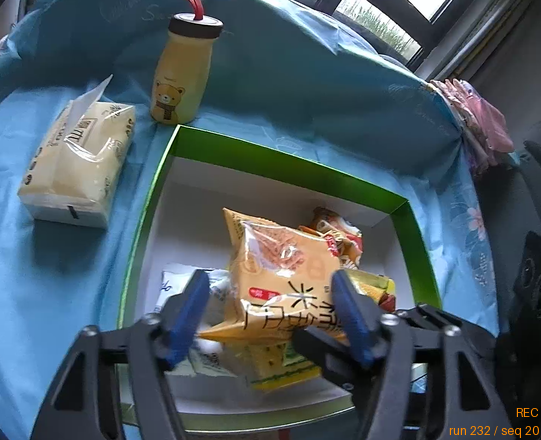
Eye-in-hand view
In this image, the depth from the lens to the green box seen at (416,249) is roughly 22.6 cm.
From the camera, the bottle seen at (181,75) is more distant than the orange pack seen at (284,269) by 8.7 cm.
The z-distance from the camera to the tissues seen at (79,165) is 12.3 cm.
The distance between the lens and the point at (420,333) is 7.0 cm.
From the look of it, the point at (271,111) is 33.8 cm from the camera.
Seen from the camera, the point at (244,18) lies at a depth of 25.5 cm.
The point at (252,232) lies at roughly 12.9 cm from the camera.
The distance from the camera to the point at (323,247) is 14.1 cm.
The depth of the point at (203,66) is 21.4 cm.
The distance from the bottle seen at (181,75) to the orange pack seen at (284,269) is 23.2 cm.
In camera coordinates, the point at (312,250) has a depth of 13.6 cm.
